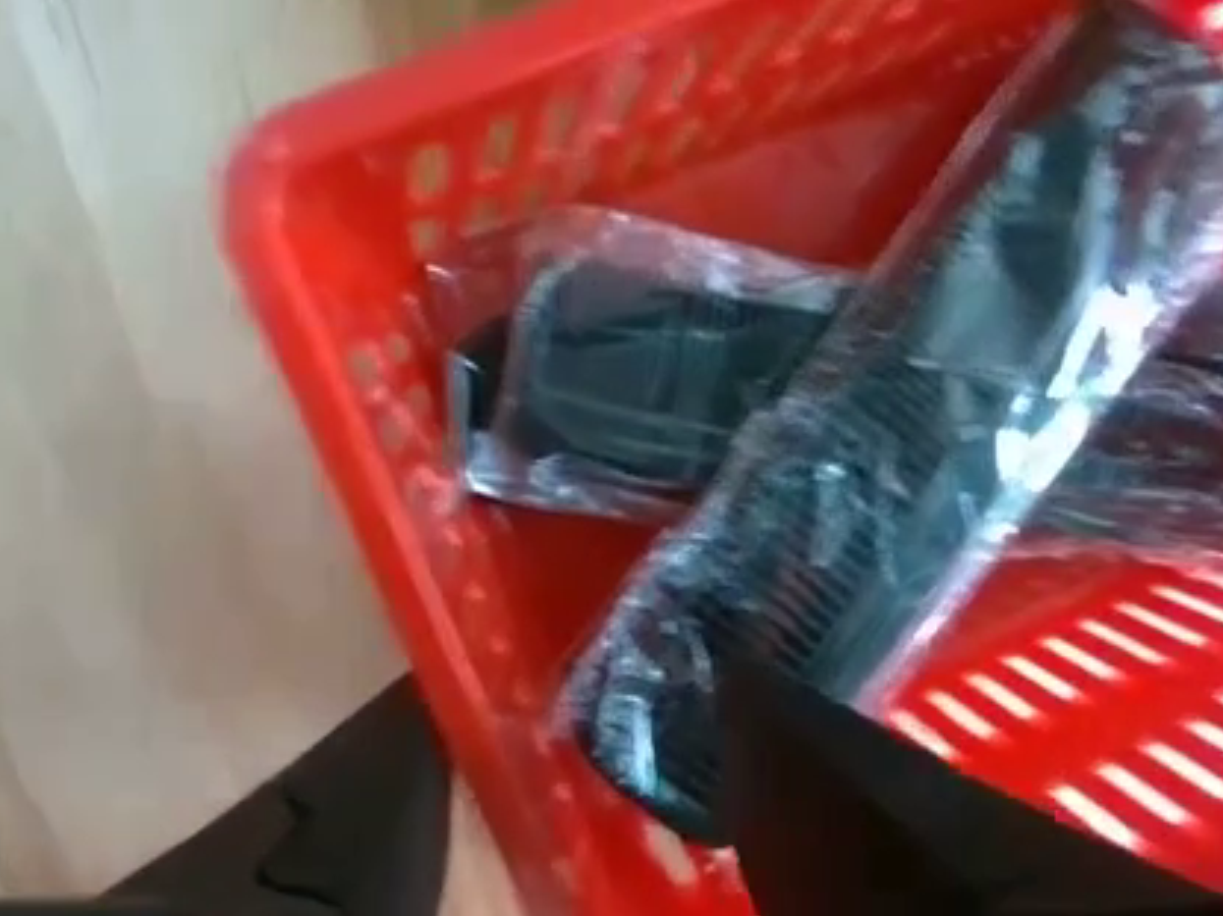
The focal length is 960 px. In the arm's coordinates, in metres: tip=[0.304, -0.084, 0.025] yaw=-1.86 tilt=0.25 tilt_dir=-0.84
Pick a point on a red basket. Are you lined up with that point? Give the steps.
Red basket: at (402, 558)
Going straight down, the gripper lands at: (594, 686)
Gap right in the picture ≈ -0.022 m
Gap up in the picture ≈ 0.018 m
Picture right, in the arm's axes = (cos(yaw), sin(yaw)) = (cos(-1.86), sin(-1.86)) = (-0.285, -0.958)
Picture up, in the arm's axes = (-sin(yaw), cos(yaw)) = (0.958, -0.285)
Move = gap right × picture right + gap up × picture up = -0.022 × (-0.285, -0.958) + 0.018 × (0.958, -0.285) = (0.024, 0.016) m
Goal = tip + move = (0.304, -0.084) + (0.024, 0.016) = (0.328, -0.068) m
Distance to move = √(0.024² + 0.016²) = 0.029 m
Lined up (within 0.02 m)? 0.029 ≥ 0.02, so no
